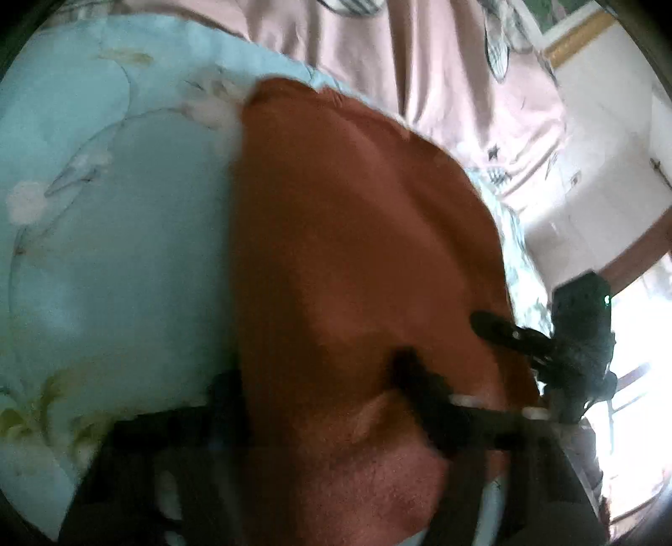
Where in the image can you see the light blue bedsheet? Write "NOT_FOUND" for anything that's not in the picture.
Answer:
(118, 252)
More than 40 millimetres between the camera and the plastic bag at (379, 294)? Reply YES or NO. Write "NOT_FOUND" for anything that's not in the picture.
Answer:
NOT_FOUND
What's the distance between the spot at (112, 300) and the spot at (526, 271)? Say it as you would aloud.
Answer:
Seven hundred forty-nine millimetres.
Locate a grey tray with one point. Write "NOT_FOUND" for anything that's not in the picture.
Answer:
NOT_FOUND
